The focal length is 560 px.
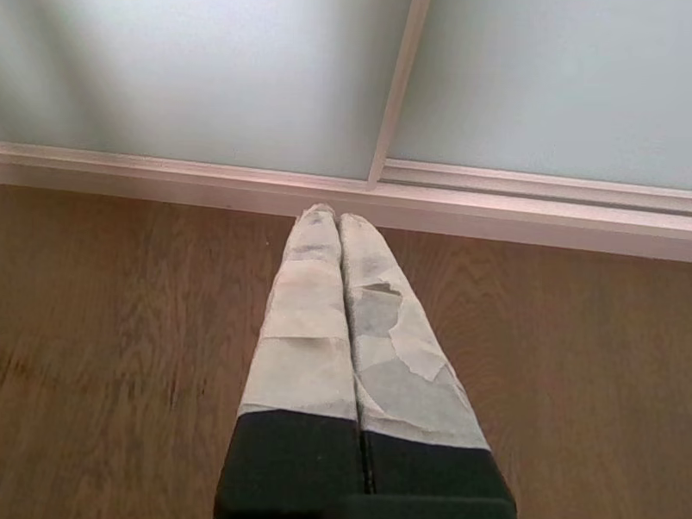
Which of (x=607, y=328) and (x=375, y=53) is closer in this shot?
(x=375, y=53)

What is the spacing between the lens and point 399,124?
615 millimetres

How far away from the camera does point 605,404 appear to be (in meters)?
0.722

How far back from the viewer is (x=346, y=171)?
69.8 centimetres

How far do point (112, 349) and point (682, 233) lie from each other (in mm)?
739

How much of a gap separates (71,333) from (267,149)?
1.130ft

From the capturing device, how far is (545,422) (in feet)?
2.313

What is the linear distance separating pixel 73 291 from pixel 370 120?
443mm

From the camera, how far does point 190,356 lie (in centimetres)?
68.7

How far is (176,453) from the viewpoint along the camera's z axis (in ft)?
2.088

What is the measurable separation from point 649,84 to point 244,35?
1.261 ft

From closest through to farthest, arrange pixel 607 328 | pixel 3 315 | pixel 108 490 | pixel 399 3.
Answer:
1. pixel 399 3
2. pixel 108 490
3. pixel 3 315
4. pixel 607 328

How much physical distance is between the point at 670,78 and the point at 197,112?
1.553 feet

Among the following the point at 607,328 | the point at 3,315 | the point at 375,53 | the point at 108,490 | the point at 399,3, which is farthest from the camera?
the point at 607,328

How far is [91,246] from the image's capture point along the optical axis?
2.399ft

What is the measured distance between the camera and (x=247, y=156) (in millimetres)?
693

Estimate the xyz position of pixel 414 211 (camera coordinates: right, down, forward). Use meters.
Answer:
(0.089, -0.064, 0.755)

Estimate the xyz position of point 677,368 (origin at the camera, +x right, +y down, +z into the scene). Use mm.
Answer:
(419, 139, 751)

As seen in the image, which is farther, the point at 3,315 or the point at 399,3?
the point at 3,315

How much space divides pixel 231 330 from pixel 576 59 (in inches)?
19.04

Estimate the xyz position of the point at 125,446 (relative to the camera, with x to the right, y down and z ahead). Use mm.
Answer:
(-261, 222, 632)

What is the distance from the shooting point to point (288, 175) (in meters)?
0.725

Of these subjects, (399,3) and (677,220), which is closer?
(399,3)
